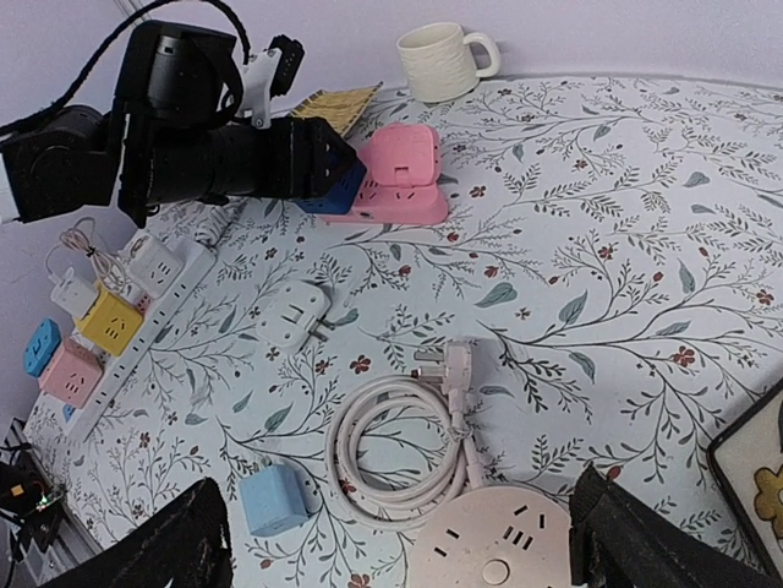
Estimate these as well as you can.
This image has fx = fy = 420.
To help someone find the blue cube near (273, 501), should I tell them to look right of the white adapter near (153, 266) in the image?

yes

Sharing only one half of the picture, left or right, which half would mostly leave out the white adapter?

right

Relative to the blue cube near (273, 501), does the gripper go toward or away from it when sliding slightly left in the camera's view?

toward

Is `depth(the blue cube near (273, 501)) - depth(the white adapter)` negative or positive?

negative

Would a stick that only spans the distance from the camera to the pink power strip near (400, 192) be long enough to touch the blue cube near (273, 501) from the camera?

yes

After a quarter turn clockwise of the image, which of the blue cube near (273, 501) or the white adapter lies closer to the right edge?

the white adapter

